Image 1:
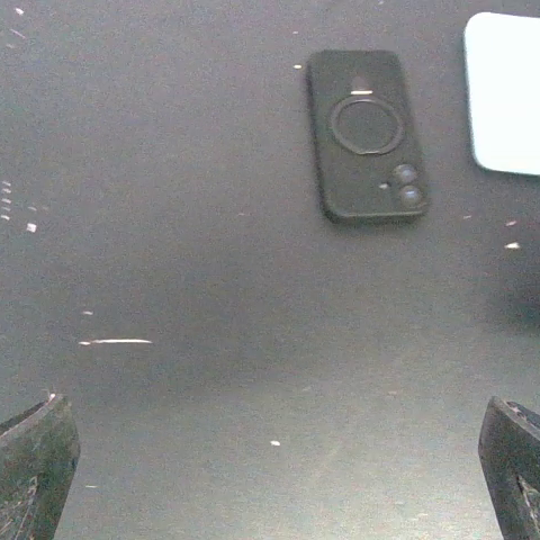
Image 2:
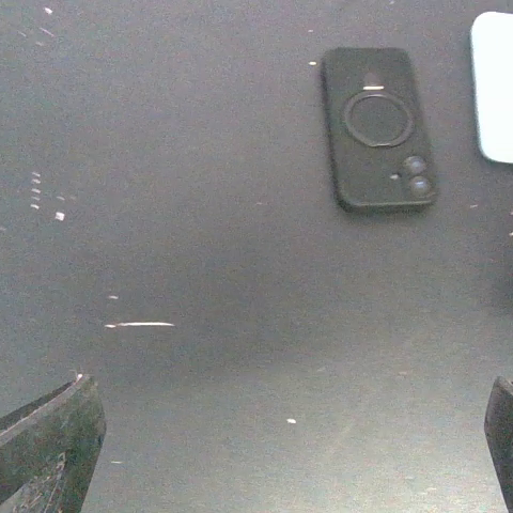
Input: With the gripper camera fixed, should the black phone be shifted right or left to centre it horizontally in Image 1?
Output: left
